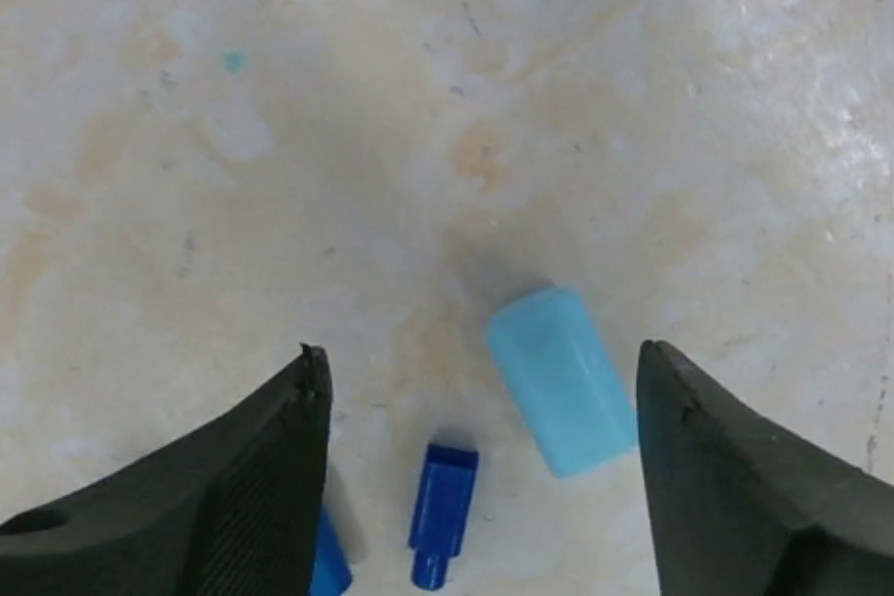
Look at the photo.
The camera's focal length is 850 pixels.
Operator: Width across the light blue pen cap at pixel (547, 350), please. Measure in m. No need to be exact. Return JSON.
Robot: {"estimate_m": 0.02}
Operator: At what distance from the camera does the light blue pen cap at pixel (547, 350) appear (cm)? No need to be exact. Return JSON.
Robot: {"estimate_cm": 19}
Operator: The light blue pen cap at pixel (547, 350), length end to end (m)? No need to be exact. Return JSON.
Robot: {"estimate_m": 0.04}
